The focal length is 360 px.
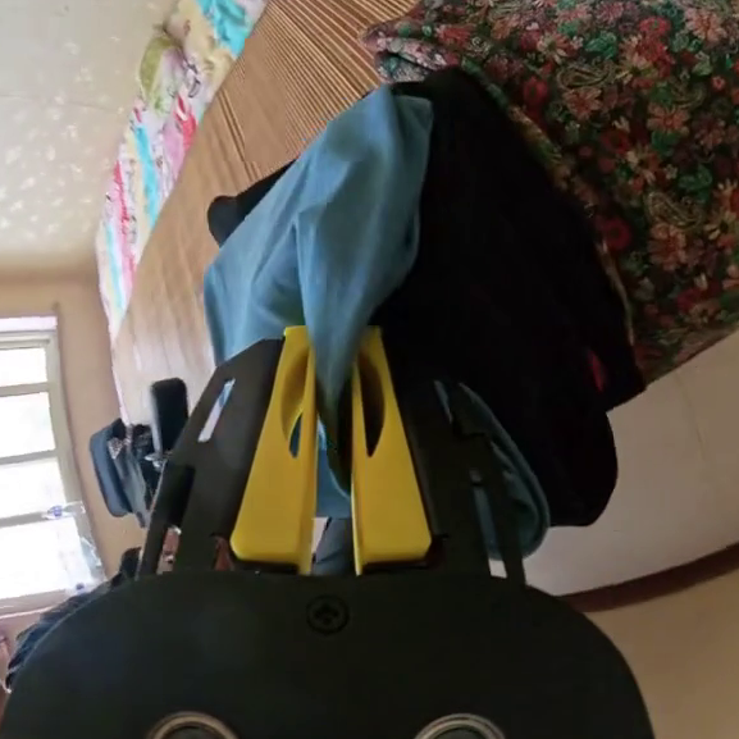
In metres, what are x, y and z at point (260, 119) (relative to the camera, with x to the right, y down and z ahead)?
(-0.195, -0.464, 0.550)

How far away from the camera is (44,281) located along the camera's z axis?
1.78 metres

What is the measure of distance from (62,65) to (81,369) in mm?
1796

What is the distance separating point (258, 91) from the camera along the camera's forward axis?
0.54m

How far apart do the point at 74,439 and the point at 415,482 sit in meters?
2.50

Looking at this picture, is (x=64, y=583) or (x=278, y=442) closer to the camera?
(x=278, y=442)

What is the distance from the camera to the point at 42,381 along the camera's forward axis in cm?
180.2

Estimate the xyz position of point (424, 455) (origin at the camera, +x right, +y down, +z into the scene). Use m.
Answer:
(0.012, 0.019, 0.079)

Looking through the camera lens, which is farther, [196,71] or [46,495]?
[46,495]

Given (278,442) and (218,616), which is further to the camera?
(278,442)

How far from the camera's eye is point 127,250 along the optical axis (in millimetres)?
1280

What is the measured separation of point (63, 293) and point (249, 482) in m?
2.80

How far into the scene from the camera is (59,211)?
4.727ft

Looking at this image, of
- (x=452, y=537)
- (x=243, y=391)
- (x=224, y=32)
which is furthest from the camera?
(x=224, y=32)

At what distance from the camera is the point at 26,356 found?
1764mm

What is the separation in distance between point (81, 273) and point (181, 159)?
1.89m

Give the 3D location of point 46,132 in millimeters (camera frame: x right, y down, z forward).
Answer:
(-1467, -1071, 987)

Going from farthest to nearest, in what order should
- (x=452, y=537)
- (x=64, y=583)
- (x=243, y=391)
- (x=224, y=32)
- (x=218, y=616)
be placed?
1. (x=64, y=583)
2. (x=224, y=32)
3. (x=243, y=391)
4. (x=452, y=537)
5. (x=218, y=616)

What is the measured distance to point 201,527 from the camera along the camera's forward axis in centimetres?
6.1

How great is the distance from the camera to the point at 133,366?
1.34m

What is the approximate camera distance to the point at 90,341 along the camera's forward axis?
1.96 meters

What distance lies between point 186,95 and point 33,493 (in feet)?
7.74

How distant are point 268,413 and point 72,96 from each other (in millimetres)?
1888
